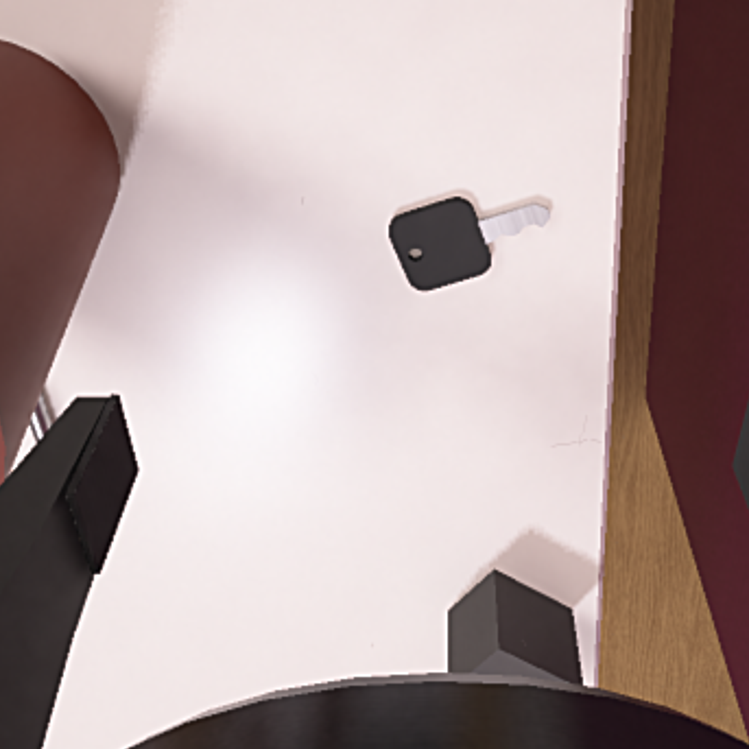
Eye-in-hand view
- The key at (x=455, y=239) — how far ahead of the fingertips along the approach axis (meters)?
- 0.101 meters from the fingertips.
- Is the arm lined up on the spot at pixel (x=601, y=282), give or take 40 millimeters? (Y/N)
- N
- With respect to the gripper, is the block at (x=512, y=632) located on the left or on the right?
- From what I can see, right.
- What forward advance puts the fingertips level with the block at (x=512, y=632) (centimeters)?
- 7.5 centimeters from the fingertips.
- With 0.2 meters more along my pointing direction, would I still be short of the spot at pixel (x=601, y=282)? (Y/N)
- N
